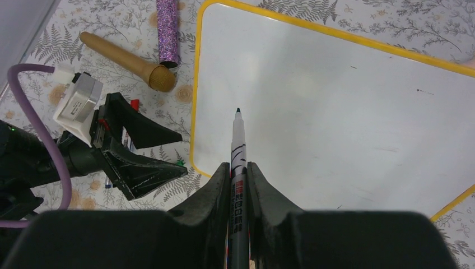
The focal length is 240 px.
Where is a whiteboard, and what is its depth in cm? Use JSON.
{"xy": [358, 114], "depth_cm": 26.3}
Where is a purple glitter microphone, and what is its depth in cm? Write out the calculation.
Location: (167, 18)
Endpoints: (158, 34), (177, 33)
Span in the image = sqrt((177 - 158)^2 + (34 - 33)^2) = 19 px
Actual span: about 3.6 cm
Depth = focal length * actual span / span in the image = 240 * 3.6 / 19 = 45.5 cm
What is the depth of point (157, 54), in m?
0.498
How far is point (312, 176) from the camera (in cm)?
33.9
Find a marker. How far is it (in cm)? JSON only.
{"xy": [238, 232], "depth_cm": 10.2}
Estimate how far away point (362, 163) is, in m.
0.297
